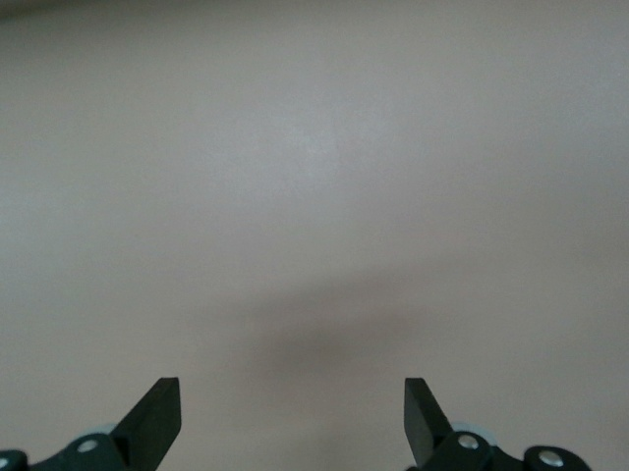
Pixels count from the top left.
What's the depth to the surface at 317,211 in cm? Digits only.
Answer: 55.7
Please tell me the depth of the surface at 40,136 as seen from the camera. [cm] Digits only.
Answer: 55.0
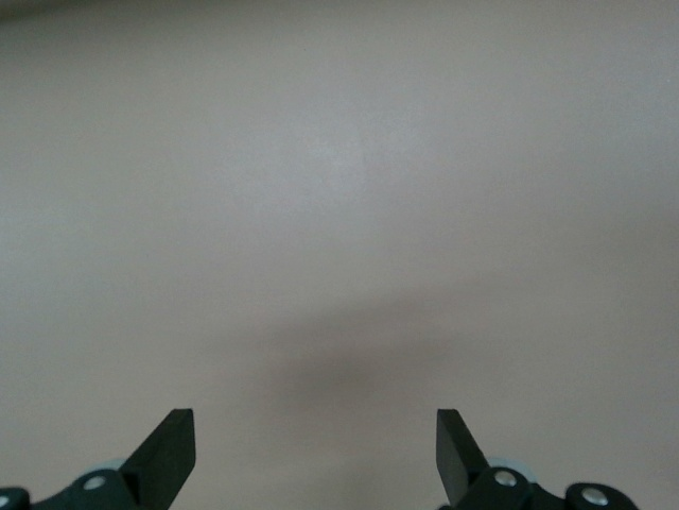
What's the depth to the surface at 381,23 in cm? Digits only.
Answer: 52.9
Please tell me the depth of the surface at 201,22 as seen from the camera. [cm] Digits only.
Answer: 53.2
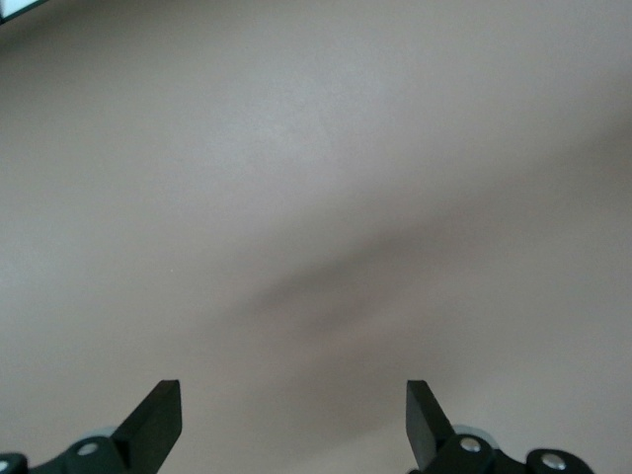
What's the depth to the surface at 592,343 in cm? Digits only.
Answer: 56.1
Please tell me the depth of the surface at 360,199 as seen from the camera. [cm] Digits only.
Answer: 51.2
